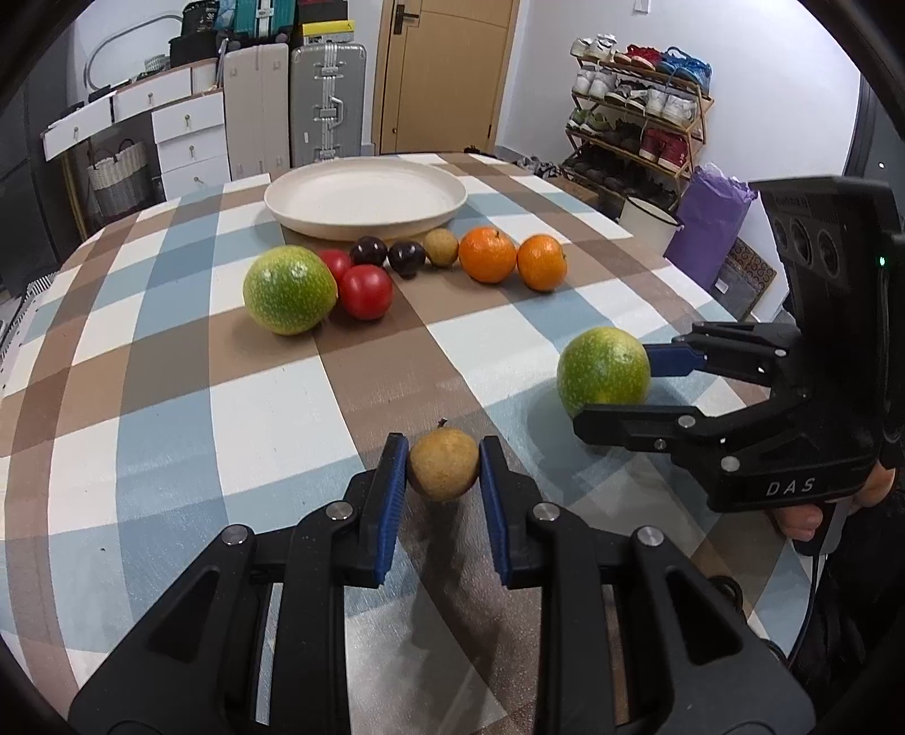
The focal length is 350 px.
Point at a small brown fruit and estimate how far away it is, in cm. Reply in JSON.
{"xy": [444, 463], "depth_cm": 11.1}
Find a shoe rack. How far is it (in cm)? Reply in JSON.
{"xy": [639, 113], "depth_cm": 137.3}
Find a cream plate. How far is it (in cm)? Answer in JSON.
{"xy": [362, 225], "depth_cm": 31.1}
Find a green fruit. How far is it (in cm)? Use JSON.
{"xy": [602, 371], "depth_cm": 16.4}
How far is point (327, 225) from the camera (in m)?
0.31
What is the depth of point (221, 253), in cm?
32.3
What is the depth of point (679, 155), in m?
1.33
